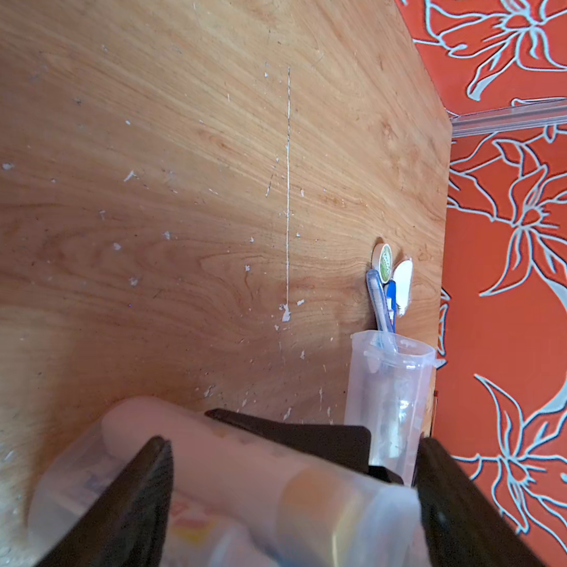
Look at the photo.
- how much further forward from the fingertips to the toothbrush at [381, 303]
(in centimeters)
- 26.9 centimeters.
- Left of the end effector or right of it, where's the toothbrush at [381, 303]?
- Right.
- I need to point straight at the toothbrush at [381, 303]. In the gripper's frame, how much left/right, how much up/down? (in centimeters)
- 9.4 centimeters right and 13.3 centimeters down.
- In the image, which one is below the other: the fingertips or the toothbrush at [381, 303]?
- The fingertips.
